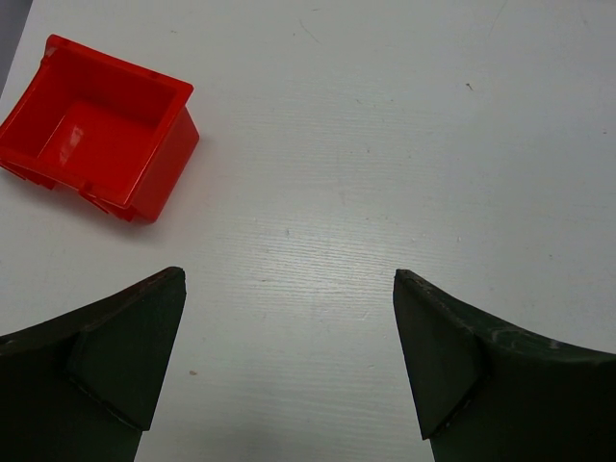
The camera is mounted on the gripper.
Is it the surface at (89, 429) or the surface at (226, 37) that's farther from the camera? Tell me briefly.
That would be the surface at (226, 37).
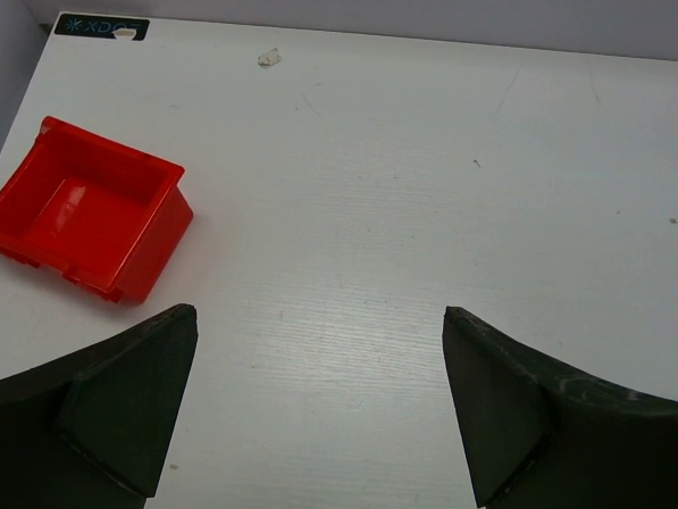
Is it the small white scrap located at (269, 58) or the red plastic bin located at (86, 210) that's farther from the camera? Tell me briefly.
That would be the small white scrap.
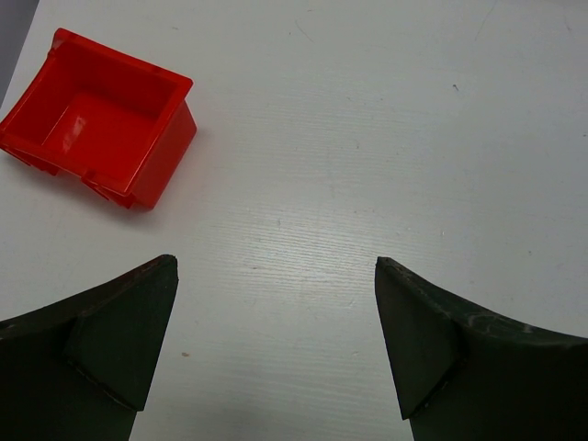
Is it the surface at (234, 363) or the surface at (429, 66) that's farther from the camera? Tell me briefly.
That would be the surface at (429, 66).
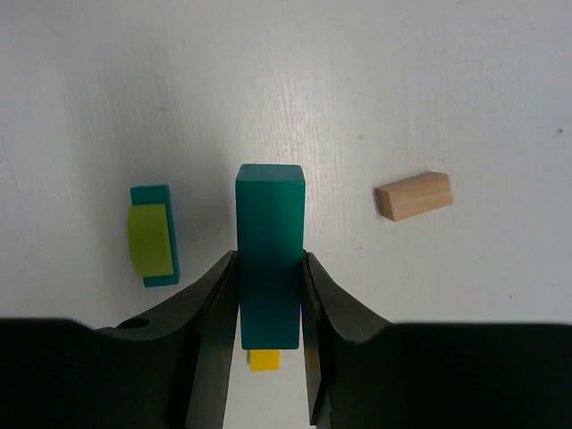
Is it the long teal block located at (269, 206) or the tan block located at (413, 196) that's farther from the camera? Tell me briefly.
That would be the tan block.
